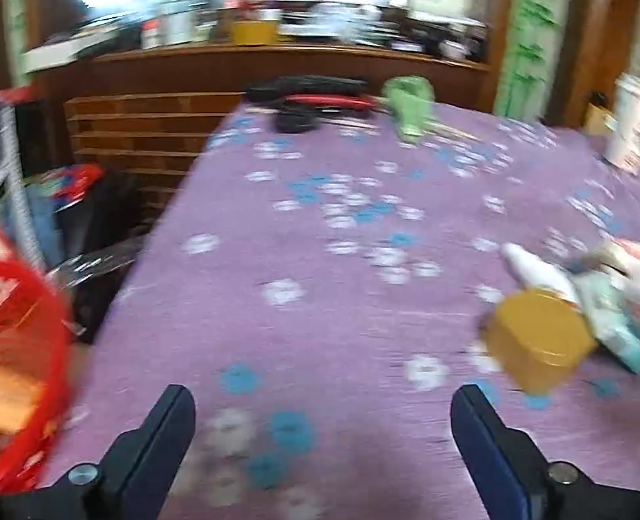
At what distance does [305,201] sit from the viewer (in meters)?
0.391

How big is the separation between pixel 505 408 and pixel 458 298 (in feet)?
0.322

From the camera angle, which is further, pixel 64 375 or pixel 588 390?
pixel 588 390

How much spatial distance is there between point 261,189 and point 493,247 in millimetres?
231

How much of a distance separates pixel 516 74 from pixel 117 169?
1112 millimetres

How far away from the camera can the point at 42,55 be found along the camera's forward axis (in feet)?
2.577

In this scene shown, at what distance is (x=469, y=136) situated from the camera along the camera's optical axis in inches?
24.02

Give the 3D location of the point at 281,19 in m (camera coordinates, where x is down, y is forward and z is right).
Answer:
(-0.585, 0.858, -0.094)

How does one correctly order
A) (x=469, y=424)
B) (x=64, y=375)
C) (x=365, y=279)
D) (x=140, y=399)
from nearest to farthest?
(x=469, y=424) → (x=64, y=375) → (x=140, y=399) → (x=365, y=279)

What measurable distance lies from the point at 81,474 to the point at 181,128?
38.12 inches

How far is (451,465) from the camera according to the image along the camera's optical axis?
0.601 ft

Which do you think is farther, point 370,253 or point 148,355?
point 370,253

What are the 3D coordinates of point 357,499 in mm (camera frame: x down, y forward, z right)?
(113, 168, 18)

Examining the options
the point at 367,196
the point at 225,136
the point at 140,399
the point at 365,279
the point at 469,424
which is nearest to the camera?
the point at 469,424

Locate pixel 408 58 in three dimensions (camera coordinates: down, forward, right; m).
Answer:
(-0.443, 0.796, 0.192)

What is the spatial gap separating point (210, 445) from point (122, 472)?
0.129m

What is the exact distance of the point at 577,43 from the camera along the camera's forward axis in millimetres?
789

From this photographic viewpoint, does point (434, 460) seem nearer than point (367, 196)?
Yes

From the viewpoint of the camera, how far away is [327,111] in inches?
22.95

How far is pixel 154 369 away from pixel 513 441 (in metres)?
0.201

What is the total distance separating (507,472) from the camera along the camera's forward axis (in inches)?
2.73

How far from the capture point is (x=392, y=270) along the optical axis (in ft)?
1.021

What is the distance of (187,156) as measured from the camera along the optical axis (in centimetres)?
95.7
